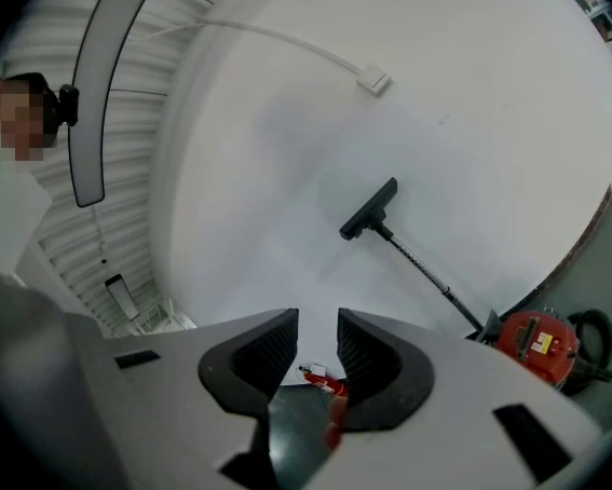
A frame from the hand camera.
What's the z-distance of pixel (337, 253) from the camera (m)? 0.722 meters
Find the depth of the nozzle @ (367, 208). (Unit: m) 0.472 meters
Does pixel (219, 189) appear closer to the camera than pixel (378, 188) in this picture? No
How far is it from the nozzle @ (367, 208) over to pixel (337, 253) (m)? 0.295 meters
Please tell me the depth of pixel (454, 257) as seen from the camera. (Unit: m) 0.524 meters
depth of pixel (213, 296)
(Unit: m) 1.388 meters
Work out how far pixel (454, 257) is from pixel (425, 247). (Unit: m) 0.146 meters
